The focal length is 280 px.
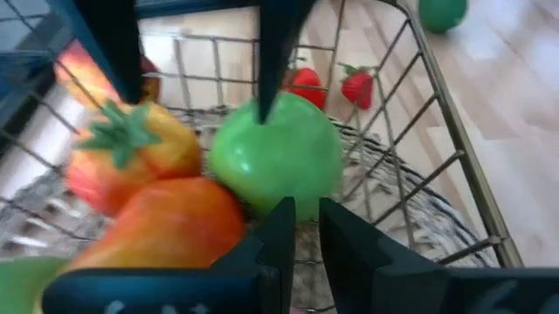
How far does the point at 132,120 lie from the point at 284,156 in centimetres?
9.6

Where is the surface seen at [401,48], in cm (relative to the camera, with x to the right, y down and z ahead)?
(12.8, -12.1, 30.1)

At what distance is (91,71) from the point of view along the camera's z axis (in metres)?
0.236

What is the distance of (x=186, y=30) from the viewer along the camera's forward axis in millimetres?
357

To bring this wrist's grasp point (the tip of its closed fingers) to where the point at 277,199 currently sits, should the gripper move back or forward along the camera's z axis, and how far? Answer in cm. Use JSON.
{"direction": "forward", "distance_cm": 3.8}

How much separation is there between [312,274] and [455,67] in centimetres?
24.6

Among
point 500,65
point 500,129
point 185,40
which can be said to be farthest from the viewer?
point 185,40

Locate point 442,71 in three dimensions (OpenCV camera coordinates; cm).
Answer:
(15.7, -8.7, 27.5)

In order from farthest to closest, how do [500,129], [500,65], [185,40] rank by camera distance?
[185,40], [500,65], [500,129]

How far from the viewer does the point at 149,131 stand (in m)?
0.171

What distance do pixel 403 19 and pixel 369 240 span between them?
0.346 metres

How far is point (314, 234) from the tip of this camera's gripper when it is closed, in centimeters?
8.0

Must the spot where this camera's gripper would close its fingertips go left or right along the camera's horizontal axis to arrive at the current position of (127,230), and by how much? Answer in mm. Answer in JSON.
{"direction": "left", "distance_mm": 74}

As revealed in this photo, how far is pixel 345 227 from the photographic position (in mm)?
78

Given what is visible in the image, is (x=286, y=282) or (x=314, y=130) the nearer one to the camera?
(x=286, y=282)

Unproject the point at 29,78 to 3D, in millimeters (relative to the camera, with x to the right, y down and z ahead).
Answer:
(-289, -94, 320)

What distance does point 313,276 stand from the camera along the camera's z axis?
6.71 inches

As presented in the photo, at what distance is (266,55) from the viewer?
0.105m

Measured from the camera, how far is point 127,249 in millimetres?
108

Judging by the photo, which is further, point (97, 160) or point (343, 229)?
point (97, 160)

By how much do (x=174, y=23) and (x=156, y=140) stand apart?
0.271 metres

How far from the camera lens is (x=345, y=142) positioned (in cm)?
22.1

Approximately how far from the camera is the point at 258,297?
1.42 inches

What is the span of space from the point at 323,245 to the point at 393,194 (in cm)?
11.7

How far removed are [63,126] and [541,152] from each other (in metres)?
0.411

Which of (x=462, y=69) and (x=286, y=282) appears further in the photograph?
(x=462, y=69)

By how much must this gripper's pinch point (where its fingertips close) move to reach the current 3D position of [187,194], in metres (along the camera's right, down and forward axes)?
(-0.057, -0.002, 0.030)
